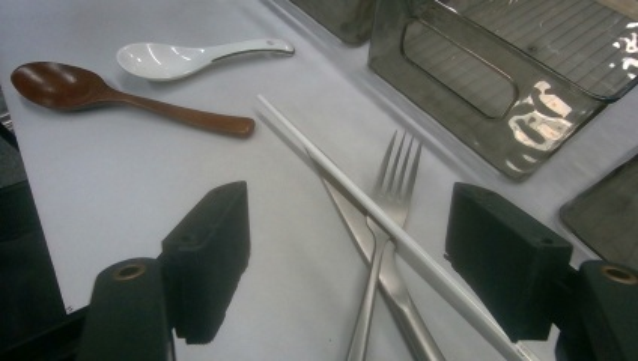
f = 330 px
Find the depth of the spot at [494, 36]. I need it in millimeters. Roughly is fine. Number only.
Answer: 169
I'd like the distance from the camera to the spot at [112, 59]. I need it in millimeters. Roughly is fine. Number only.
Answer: 272
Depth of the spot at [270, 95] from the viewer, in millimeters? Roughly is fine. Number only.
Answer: 253
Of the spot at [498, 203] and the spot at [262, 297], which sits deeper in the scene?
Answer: spot at [262, 297]
